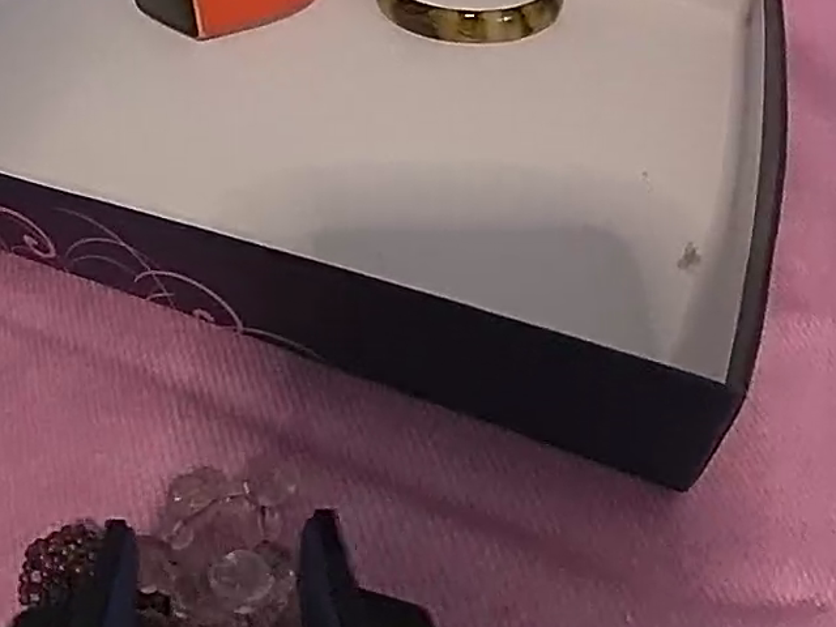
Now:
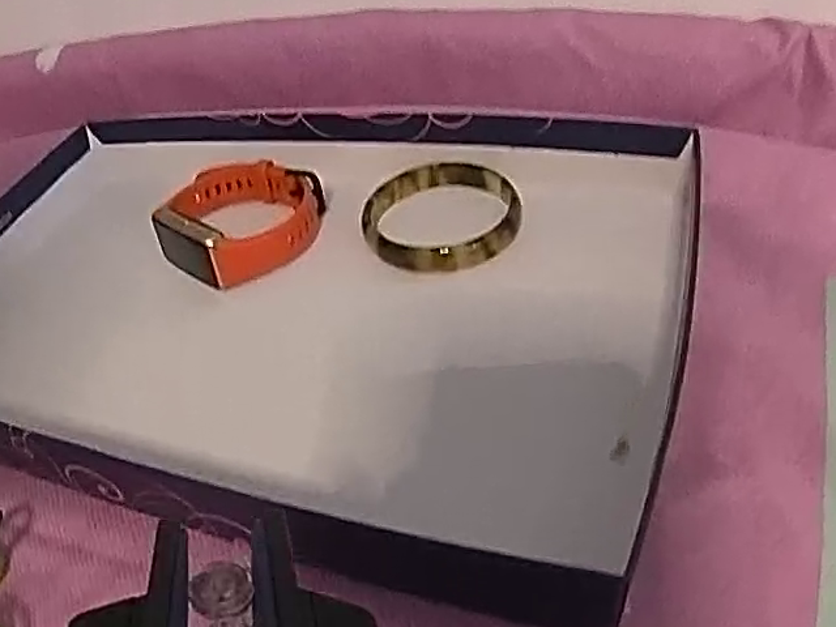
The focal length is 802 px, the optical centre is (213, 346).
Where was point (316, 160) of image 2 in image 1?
out of view
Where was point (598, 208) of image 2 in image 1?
[651, 9]
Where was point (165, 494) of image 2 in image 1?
[107, 240]
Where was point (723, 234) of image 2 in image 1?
[791, 61]
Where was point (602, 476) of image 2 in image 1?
[667, 286]
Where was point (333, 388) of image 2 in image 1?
[331, 148]
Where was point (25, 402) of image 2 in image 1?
out of view
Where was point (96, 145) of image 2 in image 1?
out of view
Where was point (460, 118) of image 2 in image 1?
out of view
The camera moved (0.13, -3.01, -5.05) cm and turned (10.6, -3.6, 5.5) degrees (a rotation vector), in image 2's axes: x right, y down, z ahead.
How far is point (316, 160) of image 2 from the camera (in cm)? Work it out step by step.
Same point in image 1: out of view, so can't triangulate
Depth by eye ≈ 34.0 cm
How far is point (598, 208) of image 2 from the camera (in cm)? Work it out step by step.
Same point in image 1: (651, 9)
Lens distortion: too large to triangulate
Depth by eye ≈ 27.3 cm
